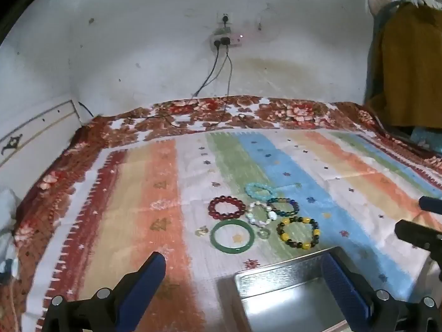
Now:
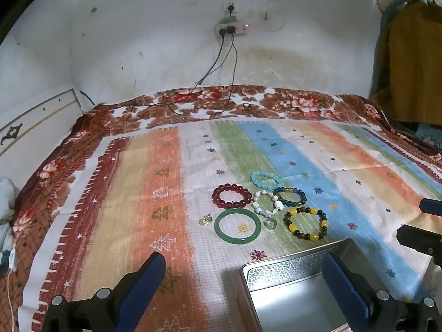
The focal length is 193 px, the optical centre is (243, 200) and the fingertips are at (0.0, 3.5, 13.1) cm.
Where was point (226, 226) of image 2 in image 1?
[222, 237]
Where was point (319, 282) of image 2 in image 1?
[311, 288]
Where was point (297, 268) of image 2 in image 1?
[289, 275]
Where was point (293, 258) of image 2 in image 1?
[283, 267]
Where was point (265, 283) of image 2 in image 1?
[257, 290]
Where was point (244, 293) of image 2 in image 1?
[237, 300]
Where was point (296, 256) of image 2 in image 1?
[286, 264]
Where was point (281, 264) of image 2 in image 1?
[273, 273]
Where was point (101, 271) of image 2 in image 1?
[104, 280]
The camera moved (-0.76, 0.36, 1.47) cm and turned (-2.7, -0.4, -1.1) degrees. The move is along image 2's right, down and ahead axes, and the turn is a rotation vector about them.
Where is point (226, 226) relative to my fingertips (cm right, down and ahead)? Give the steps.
In image 1: (222, 237)
Lens distortion: small
Corrected for the turn = (222, 237) rotated by (2.7, 0.4, 1.1) degrees = (223, 227)
Shift in x = 223 - 226 = -3 px, too small to triangulate
Depth by eye ≈ 31.0 cm
Right of the camera = (x - centre x) * depth / focal length = (226 - 243) * 31.0 / 193 = -2.7 cm
Down from the camera = (y - centre y) * depth / focal length = (226 - 200) * 31.0 / 193 = 4.2 cm
From the fingertips = (right, down, depth) - fingertips = (-2.7, 4.2, 31.0) - (0.0, 3.5, 13.1) = (-2.7, 0.7, 17.9) cm
Is that point where the fingertips would close? no
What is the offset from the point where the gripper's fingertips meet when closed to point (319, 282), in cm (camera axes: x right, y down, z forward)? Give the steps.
In image 1: (311, 288)
Lens distortion: too large to triangulate
Depth by eye ≈ 23.2 cm
Right of the camera ≈ 10.4 cm
Down from the camera ≈ 11.0 cm
From the fingertips = (right, down, depth) - fingertips = (10.4, 11.0, 23.2) - (0.0, 3.5, 13.1) = (10.4, 7.5, 10.1) cm
Is that point where the fingertips would close? no
